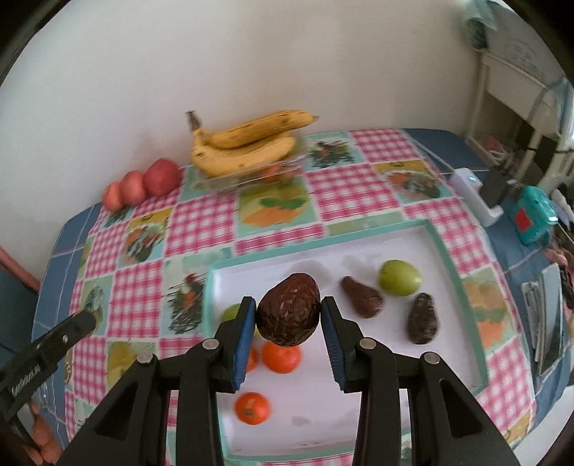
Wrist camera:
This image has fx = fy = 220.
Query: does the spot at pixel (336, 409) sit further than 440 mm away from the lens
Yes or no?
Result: No
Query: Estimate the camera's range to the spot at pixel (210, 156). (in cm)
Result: Roughly 30.8 cm
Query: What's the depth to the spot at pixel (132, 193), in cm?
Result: Roughly 37.7 cm
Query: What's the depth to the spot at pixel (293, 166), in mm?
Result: Roughly 315 mm
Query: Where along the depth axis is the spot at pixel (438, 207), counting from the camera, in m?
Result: Roughly 0.280 m
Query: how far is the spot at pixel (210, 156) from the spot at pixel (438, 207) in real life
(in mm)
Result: Roughly 364 mm
